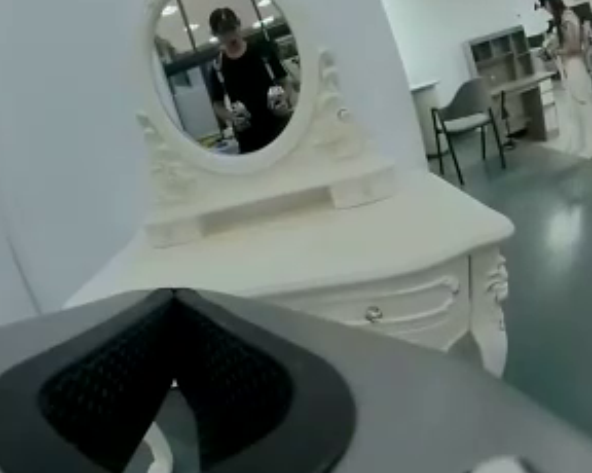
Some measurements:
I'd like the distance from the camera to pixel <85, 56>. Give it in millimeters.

718 millimeters

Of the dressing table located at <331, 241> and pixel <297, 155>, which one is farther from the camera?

pixel <297, 155>

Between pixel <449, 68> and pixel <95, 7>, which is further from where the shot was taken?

pixel <449, 68>

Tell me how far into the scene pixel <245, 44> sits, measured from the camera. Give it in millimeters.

805 millimeters

